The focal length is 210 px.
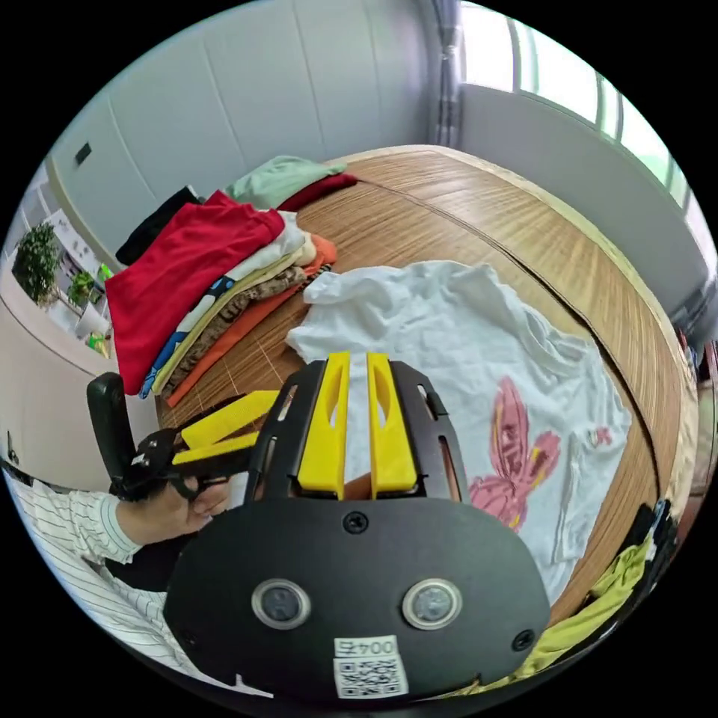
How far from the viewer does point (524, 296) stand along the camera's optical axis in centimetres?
30.2

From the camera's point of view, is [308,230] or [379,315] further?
[308,230]

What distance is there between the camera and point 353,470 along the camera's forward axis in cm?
22.9

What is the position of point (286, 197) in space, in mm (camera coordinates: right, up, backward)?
(-195, 435, -419)

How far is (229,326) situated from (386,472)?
323 mm

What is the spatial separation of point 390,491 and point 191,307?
1.037 ft

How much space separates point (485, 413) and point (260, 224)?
39.9cm

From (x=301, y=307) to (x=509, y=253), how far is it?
1.469 ft

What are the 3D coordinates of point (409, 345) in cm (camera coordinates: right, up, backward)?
(6.7, 2.6, -27.8)

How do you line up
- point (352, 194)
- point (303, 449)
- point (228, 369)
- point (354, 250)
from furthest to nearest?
point (352, 194)
point (354, 250)
point (228, 369)
point (303, 449)

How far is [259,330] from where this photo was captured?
317mm

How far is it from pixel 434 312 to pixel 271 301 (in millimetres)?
258

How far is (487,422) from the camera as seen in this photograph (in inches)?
9.09

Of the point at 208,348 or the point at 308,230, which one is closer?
the point at 208,348

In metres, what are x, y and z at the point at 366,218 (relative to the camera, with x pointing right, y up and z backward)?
(0.013, 0.343, -0.417)

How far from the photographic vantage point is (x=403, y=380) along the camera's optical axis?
96 mm

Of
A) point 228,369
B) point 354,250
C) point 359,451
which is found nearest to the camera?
point 359,451

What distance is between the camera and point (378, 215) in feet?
1.364

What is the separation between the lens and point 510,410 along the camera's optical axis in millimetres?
230

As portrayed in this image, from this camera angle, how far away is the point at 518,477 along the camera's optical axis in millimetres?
199

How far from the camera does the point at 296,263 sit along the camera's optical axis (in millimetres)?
311

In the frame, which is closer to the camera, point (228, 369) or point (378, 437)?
point (378, 437)

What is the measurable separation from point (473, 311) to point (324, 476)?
32.2cm
